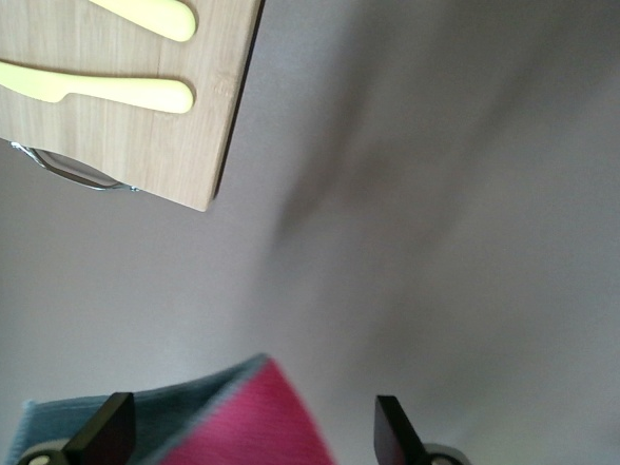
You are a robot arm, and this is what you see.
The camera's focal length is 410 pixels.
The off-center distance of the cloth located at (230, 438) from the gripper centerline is 1.1 cm left.
